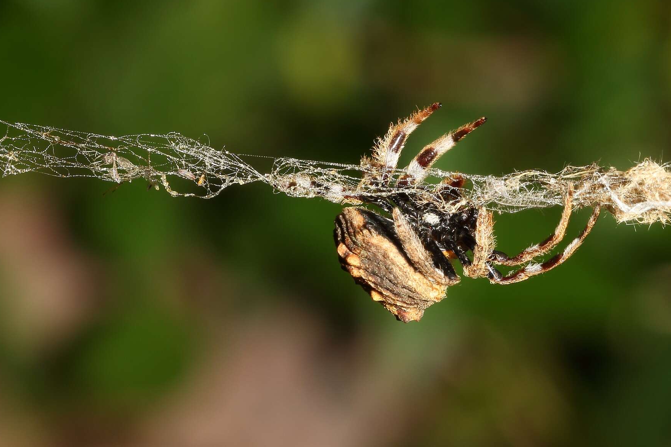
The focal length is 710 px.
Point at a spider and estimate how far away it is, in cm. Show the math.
Pixel: (428, 230)
Endpoints: (341, 213), (571, 253)
Span in pixels = sqrt((571 - 341)^2 + (253 - 213)^2) = 233 px
True span ≈ 1.6 cm
Distance from the camera = focal length * true span / span in pixels = 710 * 1.6 / 233 = 4.9 cm
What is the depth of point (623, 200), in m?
0.05
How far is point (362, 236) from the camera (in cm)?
4.6
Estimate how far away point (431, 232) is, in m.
0.05
